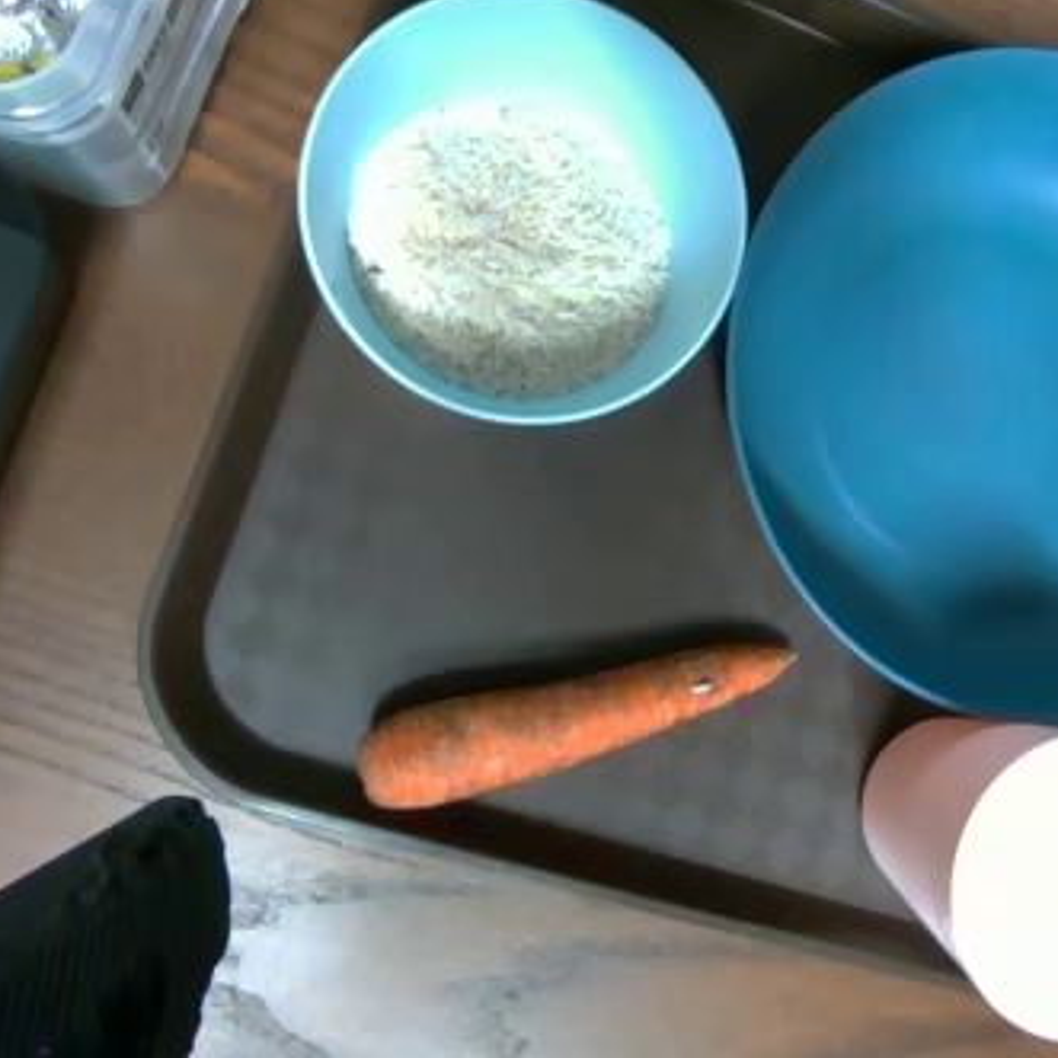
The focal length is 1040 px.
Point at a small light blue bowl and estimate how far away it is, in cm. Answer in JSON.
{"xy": [516, 46], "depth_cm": 29.5}
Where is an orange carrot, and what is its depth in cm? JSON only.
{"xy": [452, 749], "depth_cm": 28.3}
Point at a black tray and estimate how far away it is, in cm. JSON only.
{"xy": [397, 567], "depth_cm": 31.0}
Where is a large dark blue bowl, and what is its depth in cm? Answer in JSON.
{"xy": [1037, 372], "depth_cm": 35.6}
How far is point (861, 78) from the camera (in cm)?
35.1
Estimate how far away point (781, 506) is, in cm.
32.0
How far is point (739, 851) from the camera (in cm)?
32.8
